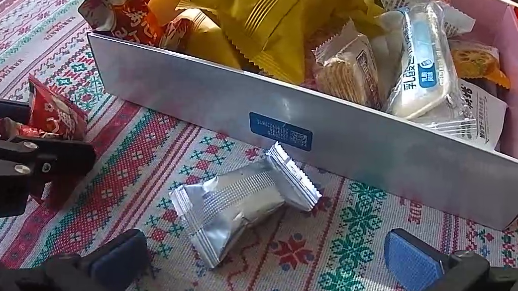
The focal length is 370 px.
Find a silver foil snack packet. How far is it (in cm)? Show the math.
Location: (241, 201)
Endpoints: (187, 232), (297, 166)
Apparent span = sqrt((297 - 187)^2 + (232 - 166)^2) = 128 px
Actual span ≈ 5.5 cm
Distance = focal length * actual span / apparent span = 370 * 5.5 / 128 = 15.9 cm
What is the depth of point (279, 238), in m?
0.16
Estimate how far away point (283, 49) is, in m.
0.17
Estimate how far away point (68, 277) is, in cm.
7.2
